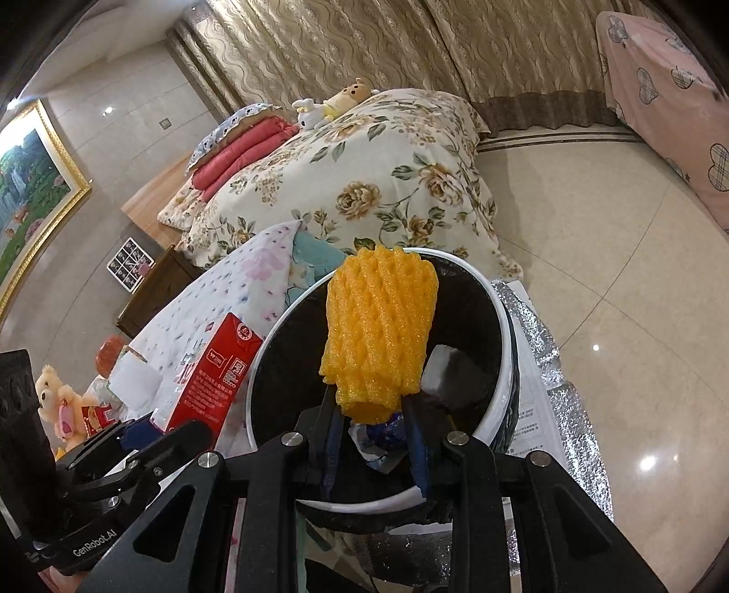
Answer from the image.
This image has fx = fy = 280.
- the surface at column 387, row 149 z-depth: 67.3 centimetres
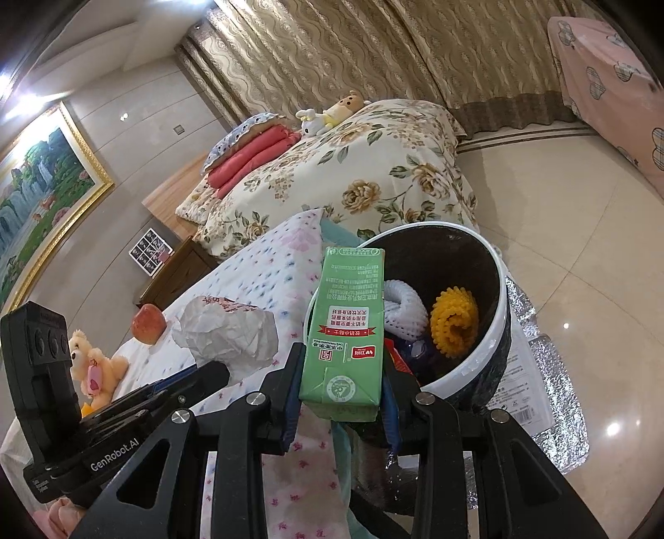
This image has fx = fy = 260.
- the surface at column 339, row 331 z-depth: 10.8 centimetres
